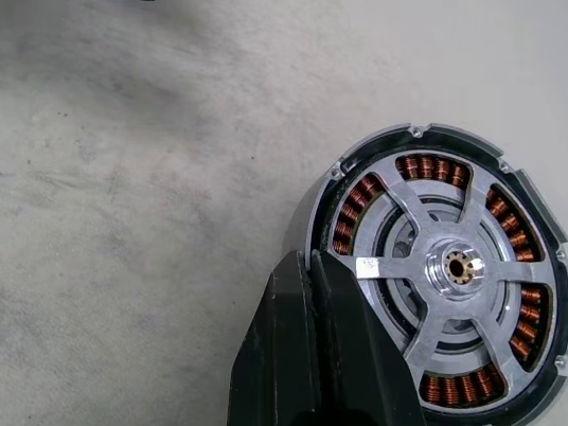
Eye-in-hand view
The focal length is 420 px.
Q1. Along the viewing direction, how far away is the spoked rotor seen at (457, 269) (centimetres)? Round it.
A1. 11 cm or so.

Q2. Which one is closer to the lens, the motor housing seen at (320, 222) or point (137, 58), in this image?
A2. I'd say the motor housing seen at (320, 222).

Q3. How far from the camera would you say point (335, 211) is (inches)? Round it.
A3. 4 in.

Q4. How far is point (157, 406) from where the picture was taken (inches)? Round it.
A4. 4 in.

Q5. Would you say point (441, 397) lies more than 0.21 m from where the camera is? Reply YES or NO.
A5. NO.

